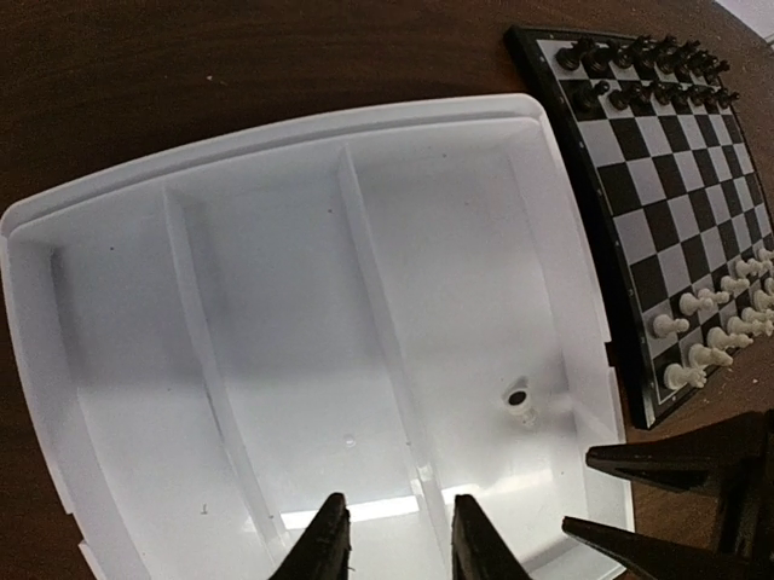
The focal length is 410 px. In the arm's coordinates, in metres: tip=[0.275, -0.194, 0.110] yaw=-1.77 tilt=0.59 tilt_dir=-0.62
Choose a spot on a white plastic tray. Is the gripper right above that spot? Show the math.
White plastic tray: pixel (275, 317)
Going straight down, the gripper lands at: (347, 434)
Offset right in the image ≈ -0.034 m
Offset up in the image ≈ 0.055 m
Image right, in the arm's axes = (cos(yaw), sin(yaw)) = (cos(-1.77), sin(-1.77)) = (-0.198, -0.980)
Image up, in the arm's axes = (-sin(yaw), cos(yaw)) = (0.980, -0.198)
Move = offset right × image right + offset up × image up = -0.034 × (-0.198, -0.980) + 0.055 × (0.980, -0.198) = (0.061, 0.022) m
New position = tip + move = (0.275, -0.194) + (0.061, 0.022) = (0.336, -0.172) m
Distance to move = √(0.061² + 0.022²) = 0.065 m
Lined up (within 0.02 m)? 0.065 ≥ 0.02, so no
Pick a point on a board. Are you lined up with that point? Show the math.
Board: pixel (665, 180)
Going straight down, the gripper lands at: (347, 434)
Offset right in the image ≈ 0.220 m
Offset up in the image ≈ 0.157 m
Image right, in the arm's axes = (cos(yaw), sin(yaw)) = (cos(-1.77), sin(-1.77)) = (-0.198, -0.980)
Image up, in the arm's axes = (-sin(yaw), cos(yaw)) = (0.980, -0.198)
Move = offset right × image right + offset up × image up = 0.220 × (-0.198, -0.980) + 0.157 × (0.980, -0.198) = (0.110, -0.247) m
New position = tip + move = (0.275, -0.194) + (0.110, -0.247) = (0.385, -0.441) m
Distance to move = √(0.110² + (-0.247)²) = 0.270 m
Lined up (within 0.02 m)? 0.270 ≥ 0.02, so no
